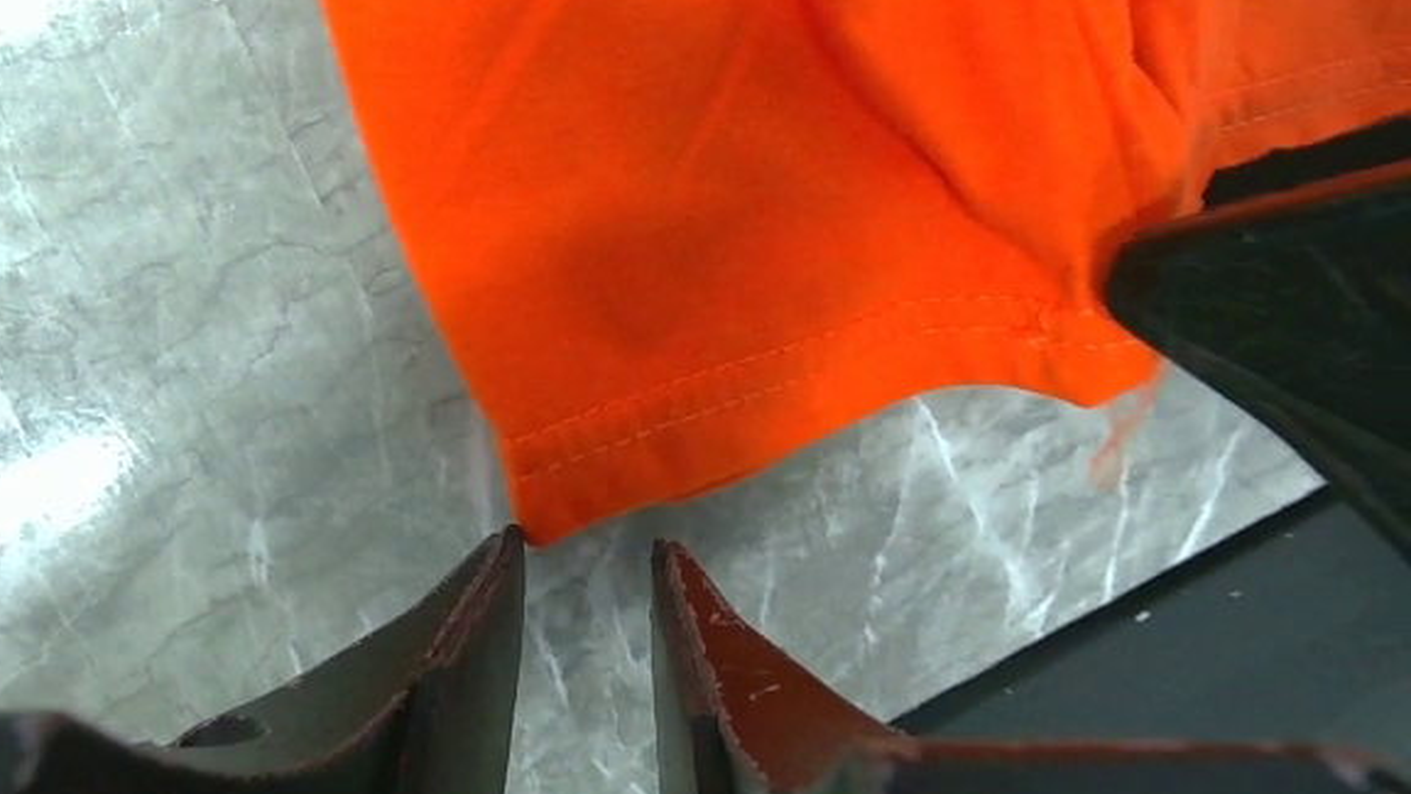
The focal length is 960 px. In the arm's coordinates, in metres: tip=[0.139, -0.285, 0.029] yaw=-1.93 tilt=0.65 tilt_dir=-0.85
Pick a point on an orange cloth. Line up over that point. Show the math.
Orange cloth: pixel (765, 145)
Spot straight below the gripper: (566, 532)
Gap right in the picture ≈ 0.030 m
Gap up in the picture ≈ 0.062 m
Picture right, in the arm's axes = (cos(yaw), sin(yaw)) = (cos(-1.93), sin(-1.93)) = (-0.352, -0.936)
Picture up, in the arm's axes = (-sin(yaw), cos(yaw)) = (0.936, -0.352)
Move = gap right × picture right + gap up × picture up = 0.030 × (-0.352, -0.936) + 0.062 × (0.936, -0.352) = (0.047, -0.050) m
Target = tip + move = (0.139, -0.285) + (0.047, -0.050) = (0.186, -0.335) m
Length of the move = √(0.047² + (-0.050)²) = 0.069 m
Already lined up (within 0.02 m)? 0.069 ≥ 0.02, so no
